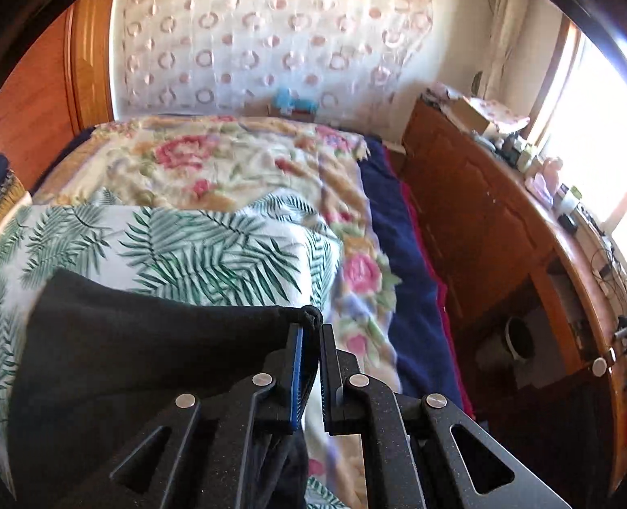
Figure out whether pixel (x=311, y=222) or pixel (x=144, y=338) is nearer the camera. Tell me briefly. pixel (x=144, y=338)
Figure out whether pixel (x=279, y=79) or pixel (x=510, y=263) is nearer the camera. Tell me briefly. pixel (x=510, y=263)
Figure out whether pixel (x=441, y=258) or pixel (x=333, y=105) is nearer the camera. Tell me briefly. pixel (x=441, y=258)
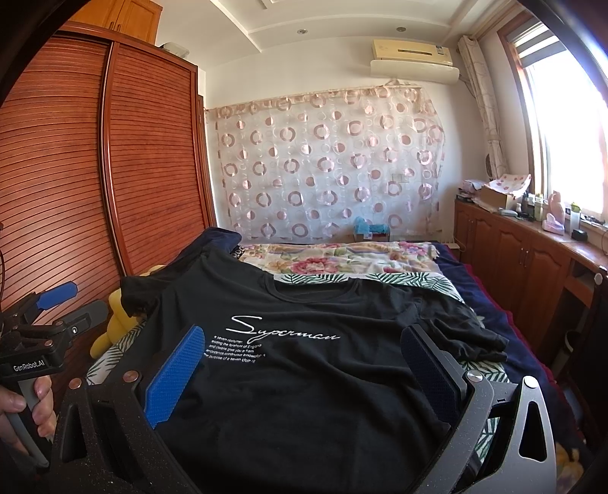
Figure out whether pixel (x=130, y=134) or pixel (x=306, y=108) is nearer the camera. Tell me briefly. pixel (x=130, y=134)
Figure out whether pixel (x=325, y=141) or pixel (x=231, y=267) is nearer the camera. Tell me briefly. pixel (x=231, y=267)
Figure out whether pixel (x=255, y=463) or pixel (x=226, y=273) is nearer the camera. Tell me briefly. pixel (x=255, y=463)
